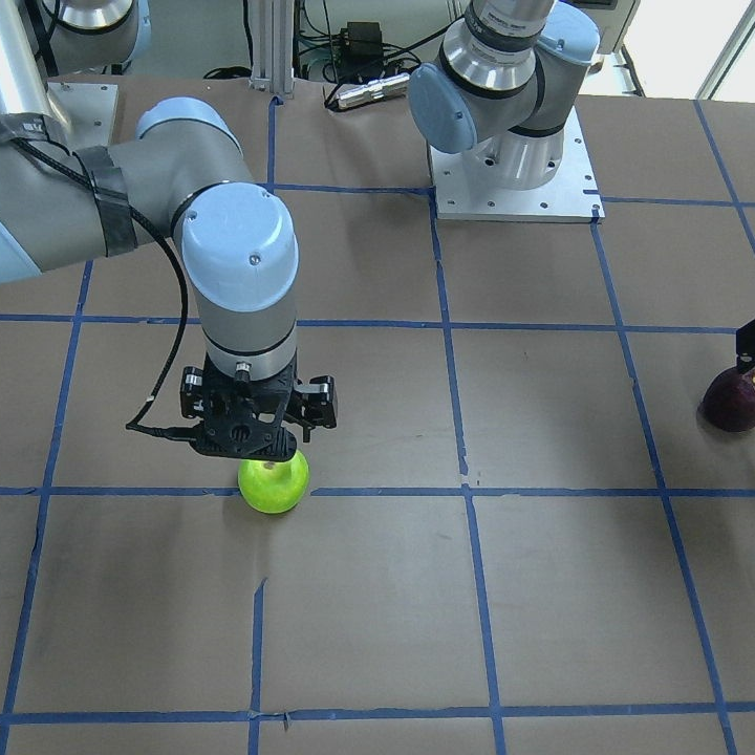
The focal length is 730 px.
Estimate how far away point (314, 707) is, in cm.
74.0
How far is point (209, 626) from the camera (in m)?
0.774
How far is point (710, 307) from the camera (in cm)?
101.8
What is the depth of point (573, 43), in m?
0.911
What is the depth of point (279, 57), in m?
1.144
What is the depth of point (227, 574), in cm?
80.4
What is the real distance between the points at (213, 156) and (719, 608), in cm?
71.9
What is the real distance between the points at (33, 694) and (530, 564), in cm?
54.4
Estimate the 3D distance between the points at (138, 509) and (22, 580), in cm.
14.2
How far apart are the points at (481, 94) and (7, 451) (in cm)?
70.3
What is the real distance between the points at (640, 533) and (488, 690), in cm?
26.1
